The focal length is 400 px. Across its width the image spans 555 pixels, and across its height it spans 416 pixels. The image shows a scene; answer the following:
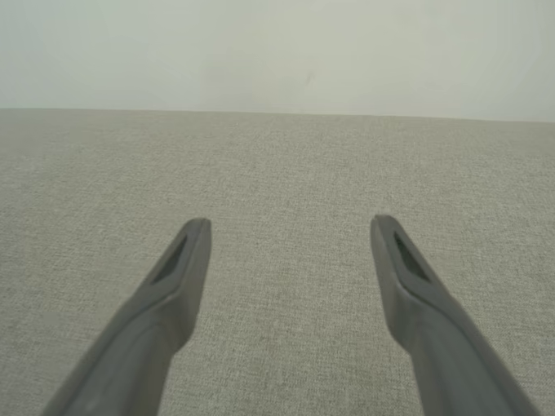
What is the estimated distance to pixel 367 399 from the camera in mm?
182

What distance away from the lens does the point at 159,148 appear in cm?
39.9

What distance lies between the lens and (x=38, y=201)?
0.331 m

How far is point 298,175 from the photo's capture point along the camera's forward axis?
0.332 meters

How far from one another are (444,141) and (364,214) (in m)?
0.156

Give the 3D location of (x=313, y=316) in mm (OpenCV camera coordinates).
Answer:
(20, 60, 217)

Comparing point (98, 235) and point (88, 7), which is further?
point (88, 7)

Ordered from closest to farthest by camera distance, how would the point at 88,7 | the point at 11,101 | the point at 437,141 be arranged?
the point at 437,141
the point at 88,7
the point at 11,101

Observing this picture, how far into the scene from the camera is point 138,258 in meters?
0.265

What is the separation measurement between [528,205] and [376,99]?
380 mm

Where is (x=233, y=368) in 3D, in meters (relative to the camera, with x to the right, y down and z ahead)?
(-0.022, 0.081, 0.200)

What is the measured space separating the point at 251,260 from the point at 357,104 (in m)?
0.447

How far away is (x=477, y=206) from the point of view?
0.919ft

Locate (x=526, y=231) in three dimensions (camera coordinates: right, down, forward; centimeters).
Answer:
(16.8, 1.5, 25.6)

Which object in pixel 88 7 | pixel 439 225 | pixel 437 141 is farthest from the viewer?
pixel 88 7

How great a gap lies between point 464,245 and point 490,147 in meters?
0.163

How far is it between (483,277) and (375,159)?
15.2 cm

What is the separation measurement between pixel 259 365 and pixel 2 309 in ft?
0.536

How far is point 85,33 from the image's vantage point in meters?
0.678

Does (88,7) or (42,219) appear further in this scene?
(88,7)

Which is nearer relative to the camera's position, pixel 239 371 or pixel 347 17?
pixel 239 371

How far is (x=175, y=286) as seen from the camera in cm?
8.7

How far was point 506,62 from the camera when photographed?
545 millimetres
